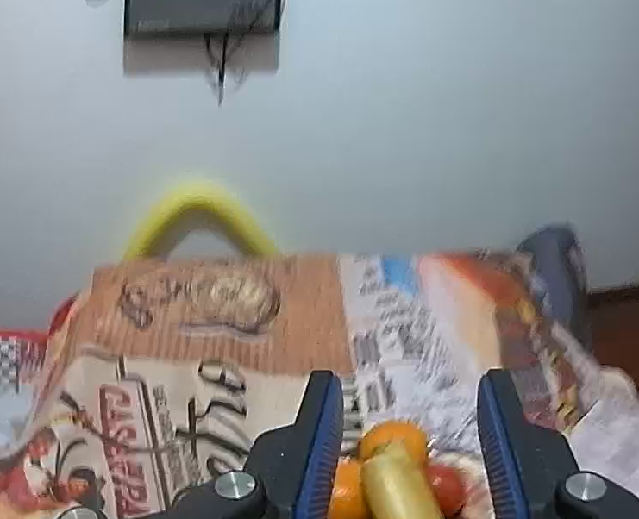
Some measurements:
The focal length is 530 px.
So how far is the point at [633, 453] from the point at [187, 92] (m)? 1.27m
I want to know how far the point at [243, 245] is from the camera. I need it in m. 1.49m
From where the camera sits, does the point at [543, 152] lie nearer than the point at [187, 92]? Reply YES or NO. NO
The point at [216, 77] and the point at [502, 455]: which of them is farther from the lens? The point at [216, 77]
Let me know the depth of the point at [633, 453]. I need it in m. 0.45m
What depth does the camera see the point at [225, 218] at (m)? 1.45m
